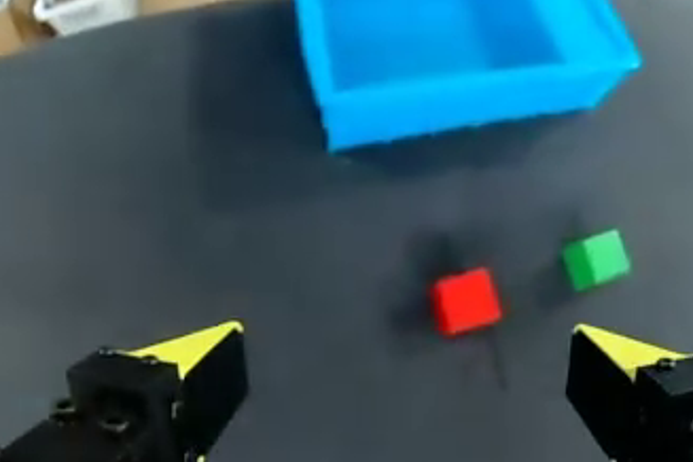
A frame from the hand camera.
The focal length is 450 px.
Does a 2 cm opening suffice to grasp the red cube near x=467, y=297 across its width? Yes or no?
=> no
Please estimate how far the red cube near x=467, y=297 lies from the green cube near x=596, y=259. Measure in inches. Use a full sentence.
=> The green cube near x=596, y=259 lies at a distance from the red cube near x=467, y=297 of about 3.6 in.
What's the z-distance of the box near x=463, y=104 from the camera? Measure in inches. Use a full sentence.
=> The box near x=463, y=104 lies at roughly 11.3 in from the camera.
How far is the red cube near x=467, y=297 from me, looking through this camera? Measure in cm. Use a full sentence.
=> Seen from the camera, the red cube near x=467, y=297 lies at a depth of 24.5 cm.
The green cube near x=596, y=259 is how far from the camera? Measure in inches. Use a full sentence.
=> The camera sees the green cube near x=596, y=259 at a depth of 10.5 in.
